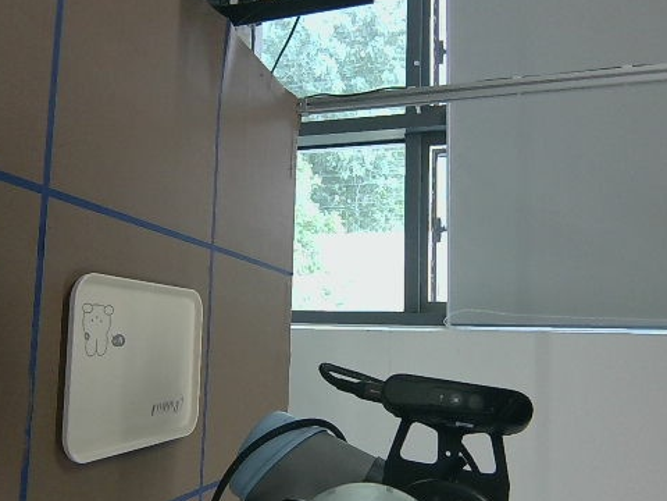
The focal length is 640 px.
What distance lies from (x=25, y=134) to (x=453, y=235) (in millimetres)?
1953

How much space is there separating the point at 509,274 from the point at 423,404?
2.09m

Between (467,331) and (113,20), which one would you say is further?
(467,331)

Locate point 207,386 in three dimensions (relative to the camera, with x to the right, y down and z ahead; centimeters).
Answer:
(-20.8, 22.4, 105.1)

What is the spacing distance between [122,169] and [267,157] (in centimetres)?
49.7

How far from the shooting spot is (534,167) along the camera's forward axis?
2398 millimetres

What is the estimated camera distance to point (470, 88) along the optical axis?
143.5cm

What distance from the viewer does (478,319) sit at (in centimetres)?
240.2

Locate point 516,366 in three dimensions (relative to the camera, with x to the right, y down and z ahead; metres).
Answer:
(0.626, 0.398, 2.211)

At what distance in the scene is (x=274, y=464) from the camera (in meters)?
0.47

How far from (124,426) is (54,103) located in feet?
1.34

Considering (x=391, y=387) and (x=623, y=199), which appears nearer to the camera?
(x=391, y=387)

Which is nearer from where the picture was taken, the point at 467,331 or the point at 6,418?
the point at 6,418

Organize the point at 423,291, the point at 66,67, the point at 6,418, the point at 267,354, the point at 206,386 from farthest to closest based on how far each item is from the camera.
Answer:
the point at 423,291 → the point at 267,354 → the point at 206,386 → the point at 66,67 → the point at 6,418

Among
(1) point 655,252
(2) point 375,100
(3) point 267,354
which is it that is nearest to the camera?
(3) point 267,354

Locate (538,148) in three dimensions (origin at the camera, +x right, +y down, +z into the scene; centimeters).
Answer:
(74.7, -37.1, 240.1)

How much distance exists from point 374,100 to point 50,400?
0.99m

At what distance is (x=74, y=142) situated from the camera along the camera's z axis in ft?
2.46

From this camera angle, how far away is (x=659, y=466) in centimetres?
203.4

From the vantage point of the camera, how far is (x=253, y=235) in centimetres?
124.3

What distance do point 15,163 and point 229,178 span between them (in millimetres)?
508

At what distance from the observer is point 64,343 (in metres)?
0.72

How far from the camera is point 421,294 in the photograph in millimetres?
2631
